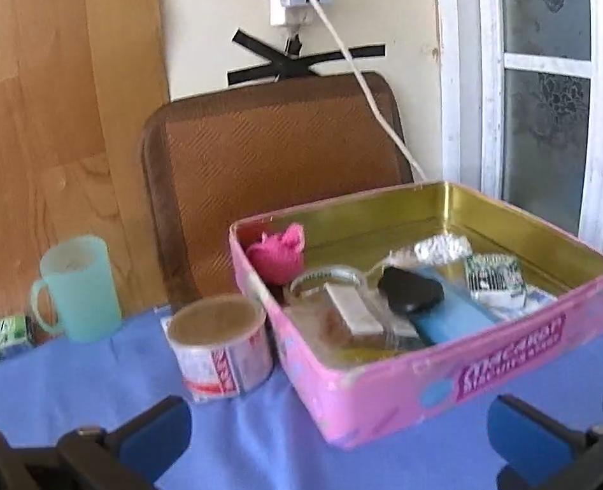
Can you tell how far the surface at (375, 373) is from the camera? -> 0.273m.
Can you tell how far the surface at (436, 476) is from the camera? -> 0.263m.
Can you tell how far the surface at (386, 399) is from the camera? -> 0.284m.
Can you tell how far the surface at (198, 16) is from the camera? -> 0.503m.
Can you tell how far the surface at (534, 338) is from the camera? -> 0.314m.
